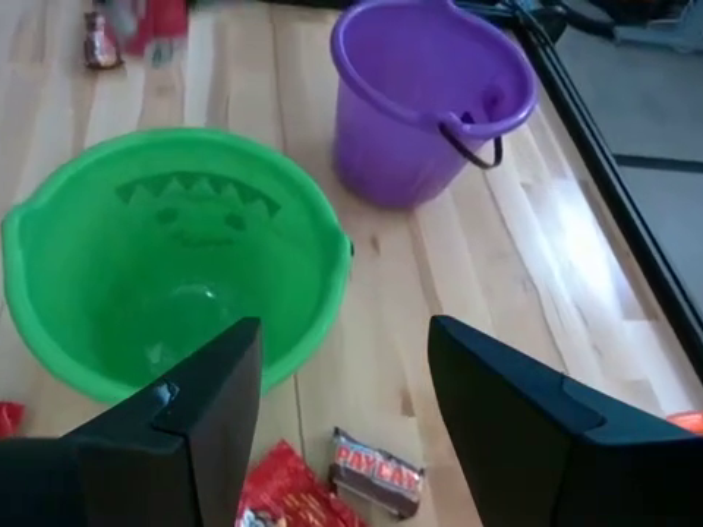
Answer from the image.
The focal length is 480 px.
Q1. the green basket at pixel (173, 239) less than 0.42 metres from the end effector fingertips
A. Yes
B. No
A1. A.

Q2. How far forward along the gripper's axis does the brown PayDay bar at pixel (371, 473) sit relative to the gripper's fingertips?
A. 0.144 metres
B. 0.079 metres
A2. A.

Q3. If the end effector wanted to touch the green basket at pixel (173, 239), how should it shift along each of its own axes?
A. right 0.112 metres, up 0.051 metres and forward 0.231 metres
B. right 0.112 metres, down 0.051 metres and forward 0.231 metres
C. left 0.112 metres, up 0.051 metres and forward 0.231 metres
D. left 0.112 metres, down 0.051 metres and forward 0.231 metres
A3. D.

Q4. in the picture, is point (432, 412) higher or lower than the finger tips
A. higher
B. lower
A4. B.

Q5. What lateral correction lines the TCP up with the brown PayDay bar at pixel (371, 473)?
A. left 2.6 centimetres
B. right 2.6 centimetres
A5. B.

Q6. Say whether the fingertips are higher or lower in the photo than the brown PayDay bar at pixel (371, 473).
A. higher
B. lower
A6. A.

